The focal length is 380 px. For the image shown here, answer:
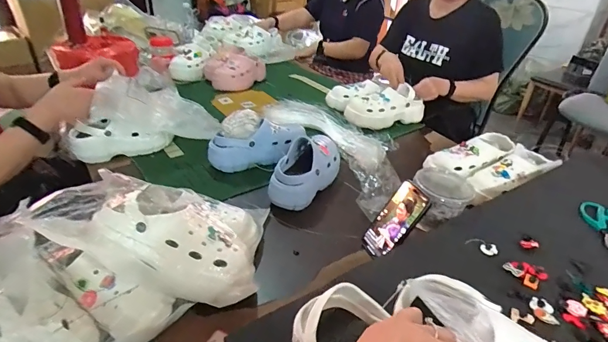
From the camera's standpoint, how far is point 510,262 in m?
0.604

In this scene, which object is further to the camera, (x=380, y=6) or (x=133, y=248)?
(x=380, y=6)

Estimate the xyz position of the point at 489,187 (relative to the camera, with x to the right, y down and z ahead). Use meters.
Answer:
(0.429, 0.037, 0.874)

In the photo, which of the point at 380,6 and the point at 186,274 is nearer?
the point at 186,274

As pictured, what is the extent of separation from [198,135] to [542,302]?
85.6cm

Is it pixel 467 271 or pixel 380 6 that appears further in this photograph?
pixel 380 6

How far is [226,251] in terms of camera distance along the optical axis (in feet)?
2.011

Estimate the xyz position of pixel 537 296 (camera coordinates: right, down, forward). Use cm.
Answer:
(34.0, 18.2, 55.1)

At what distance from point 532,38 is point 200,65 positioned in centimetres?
129.2

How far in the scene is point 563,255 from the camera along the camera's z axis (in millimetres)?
631

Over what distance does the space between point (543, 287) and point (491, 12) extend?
1.011 meters

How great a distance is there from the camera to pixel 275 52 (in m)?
1.789

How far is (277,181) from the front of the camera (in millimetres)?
844

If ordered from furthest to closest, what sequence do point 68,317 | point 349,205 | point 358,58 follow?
point 358,58
point 349,205
point 68,317

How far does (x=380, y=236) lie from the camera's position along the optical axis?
0.741 meters

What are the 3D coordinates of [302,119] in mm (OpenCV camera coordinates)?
(-5, -162, 1183)

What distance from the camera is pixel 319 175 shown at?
862 mm

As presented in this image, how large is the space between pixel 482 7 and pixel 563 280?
994 millimetres

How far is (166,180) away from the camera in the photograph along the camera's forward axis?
0.911m

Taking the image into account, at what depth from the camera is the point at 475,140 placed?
1003mm

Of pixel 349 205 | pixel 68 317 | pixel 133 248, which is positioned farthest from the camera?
pixel 349 205

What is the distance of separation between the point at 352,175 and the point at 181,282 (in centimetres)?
53.4

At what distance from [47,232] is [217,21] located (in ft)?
5.112
